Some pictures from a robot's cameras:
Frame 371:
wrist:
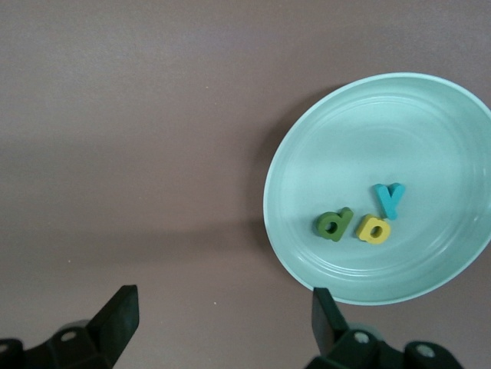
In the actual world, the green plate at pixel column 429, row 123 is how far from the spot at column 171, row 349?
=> 33.3 cm
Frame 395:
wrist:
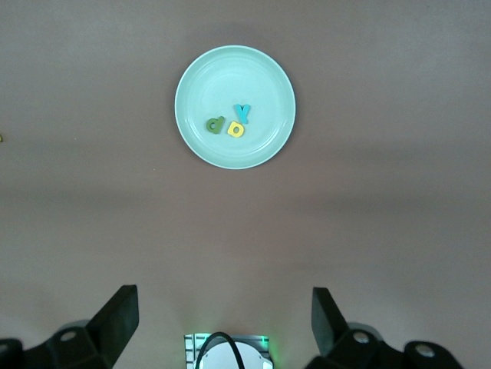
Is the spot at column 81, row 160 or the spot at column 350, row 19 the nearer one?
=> the spot at column 350, row 19
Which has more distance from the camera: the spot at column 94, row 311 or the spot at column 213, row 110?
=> the spot at column 94, row 311
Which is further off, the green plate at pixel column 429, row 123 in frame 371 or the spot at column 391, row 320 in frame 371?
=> the spot at column 391, row 320 in frame 371
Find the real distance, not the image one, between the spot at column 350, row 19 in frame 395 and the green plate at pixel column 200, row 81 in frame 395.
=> 25.8 cm
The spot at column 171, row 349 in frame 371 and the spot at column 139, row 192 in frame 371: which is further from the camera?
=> the spot at column 171, row 349 in frame 371
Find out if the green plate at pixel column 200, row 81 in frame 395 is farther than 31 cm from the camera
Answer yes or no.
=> yes
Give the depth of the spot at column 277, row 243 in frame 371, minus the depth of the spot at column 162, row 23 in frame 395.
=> -21.1 cm
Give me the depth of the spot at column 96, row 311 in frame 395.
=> 66.0 cm
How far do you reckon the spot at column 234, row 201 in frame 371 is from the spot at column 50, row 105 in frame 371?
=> 17.3 cm
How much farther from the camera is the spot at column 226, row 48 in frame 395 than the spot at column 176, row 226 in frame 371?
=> 17.9 cm
